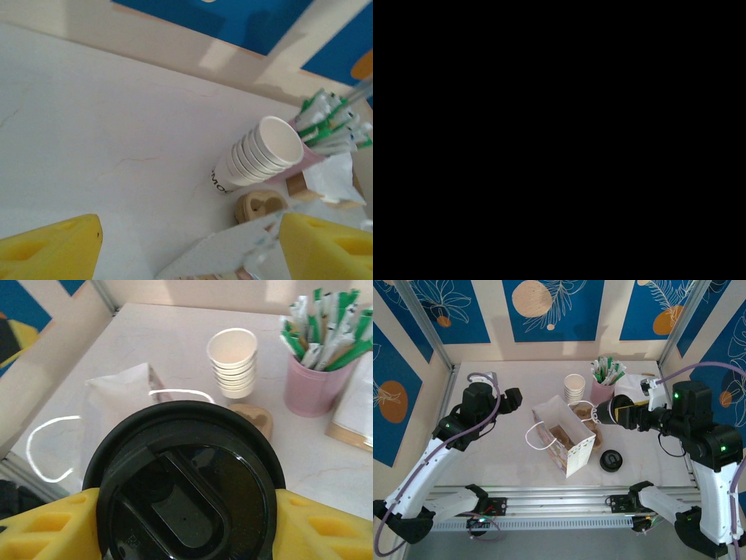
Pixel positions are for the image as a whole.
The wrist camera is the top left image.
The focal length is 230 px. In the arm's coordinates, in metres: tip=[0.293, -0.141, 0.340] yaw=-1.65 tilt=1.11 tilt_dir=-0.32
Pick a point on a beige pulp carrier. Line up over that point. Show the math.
Beige pulp carrier: pixel (262, 206)
Where the gripper would land: (98, 277)
Offset right in the image ≈ 0.294 m
Offset up in the image ≈ 0.129 m
Image right, in the arm's axes = (cos(yaw), sin(yaw)) = (cos(-1.65), sin(-1.65)) = (-0.079, -0.997)
Image up, in the arm's axes = (-sin(yaw), cos(yaw)) = (0.997, -0.079)
Move = offset right × image right + offset up × image up = 0.294 × (-0.079, -0.997) + 0.129 × (0.997, -0.079) = (0.105, -0.303) m
Goal = tip + move = (0.293, -0.141) + (0.105, -0.303) = (0.398, -0.444) m
Distance to move = √(0.105² + (-0.303)²) = 0.321 m
Lined up to begin with (within 0.02 m)? 0.321 ≥ 0.02, so no
